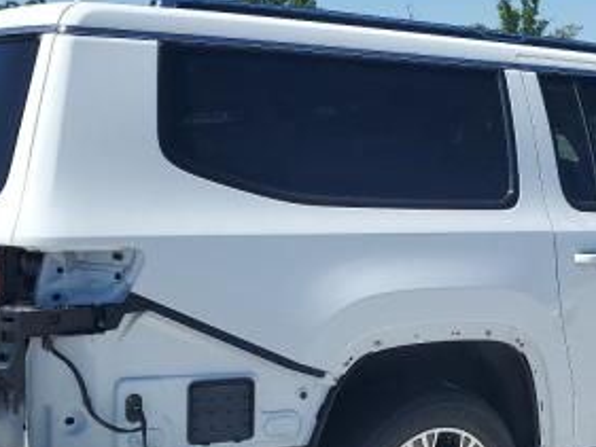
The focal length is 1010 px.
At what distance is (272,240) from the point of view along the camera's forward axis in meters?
3.09

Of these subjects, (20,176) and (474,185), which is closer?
(20,176)

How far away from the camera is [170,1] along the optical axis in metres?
3.35

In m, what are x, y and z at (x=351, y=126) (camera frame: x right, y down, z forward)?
(0.18, -0.32, 3.39)

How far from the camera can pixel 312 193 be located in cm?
324

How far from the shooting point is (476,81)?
3.66 meters

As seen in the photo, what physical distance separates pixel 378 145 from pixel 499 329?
762mm

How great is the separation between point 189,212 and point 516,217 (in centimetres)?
121

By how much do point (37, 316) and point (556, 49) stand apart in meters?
2.26

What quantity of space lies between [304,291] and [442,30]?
122cm

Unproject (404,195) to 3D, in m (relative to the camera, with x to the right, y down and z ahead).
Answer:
(0.36, -0.09, 3.42)

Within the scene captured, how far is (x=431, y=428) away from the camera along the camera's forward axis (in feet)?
11.1

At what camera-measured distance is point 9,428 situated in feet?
9.71

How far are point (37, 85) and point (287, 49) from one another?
2.53 ft

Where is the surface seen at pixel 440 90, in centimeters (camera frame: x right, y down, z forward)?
(51, -47, 358)

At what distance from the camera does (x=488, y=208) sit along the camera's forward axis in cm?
352

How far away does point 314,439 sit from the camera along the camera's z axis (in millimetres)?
3194

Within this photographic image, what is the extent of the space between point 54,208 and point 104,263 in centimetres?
20

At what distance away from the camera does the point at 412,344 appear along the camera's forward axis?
131 inches

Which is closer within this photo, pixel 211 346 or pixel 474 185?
pixel 211 346

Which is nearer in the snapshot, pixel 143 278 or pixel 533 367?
pixel 143 278
